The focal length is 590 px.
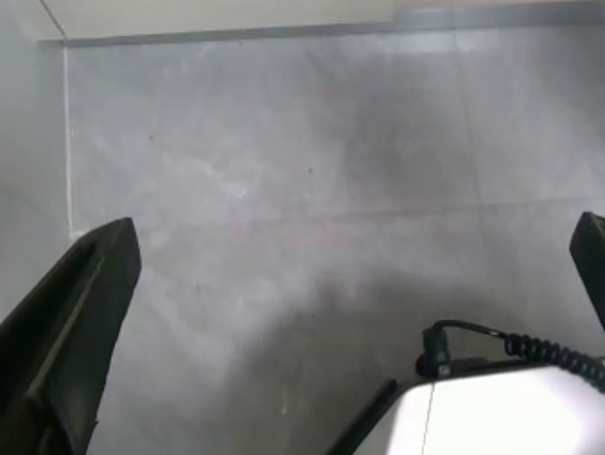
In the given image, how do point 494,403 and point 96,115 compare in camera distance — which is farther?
point 96,115

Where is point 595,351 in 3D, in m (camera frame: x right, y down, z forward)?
(0.408, 0.173, 0.790)

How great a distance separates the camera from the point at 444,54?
2.881 feet

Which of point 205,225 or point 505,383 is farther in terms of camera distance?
point 205,225

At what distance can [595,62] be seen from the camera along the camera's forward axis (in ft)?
2.922

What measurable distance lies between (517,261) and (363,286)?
0.224 m

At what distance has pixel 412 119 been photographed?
33.53 inches

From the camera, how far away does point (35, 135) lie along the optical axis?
0.678 m

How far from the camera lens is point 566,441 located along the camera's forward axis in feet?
1.708

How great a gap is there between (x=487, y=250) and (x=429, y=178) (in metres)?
0.130

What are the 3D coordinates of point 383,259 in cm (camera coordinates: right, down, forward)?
(11.2, 4.5, 80.3)

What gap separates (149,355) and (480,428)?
43.6 cm

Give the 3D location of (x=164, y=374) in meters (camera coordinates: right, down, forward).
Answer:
(-0.180, 0.193, 0.758)

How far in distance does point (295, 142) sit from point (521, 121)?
337 mm

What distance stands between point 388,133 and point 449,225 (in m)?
0.157

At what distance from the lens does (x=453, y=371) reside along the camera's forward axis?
542 mm

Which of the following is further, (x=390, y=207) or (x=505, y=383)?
(x=390, y=207)

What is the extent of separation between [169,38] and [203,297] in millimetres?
368

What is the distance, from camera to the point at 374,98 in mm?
855

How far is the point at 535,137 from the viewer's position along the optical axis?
85.8 centimetres

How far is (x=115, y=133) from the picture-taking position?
2.670 feet
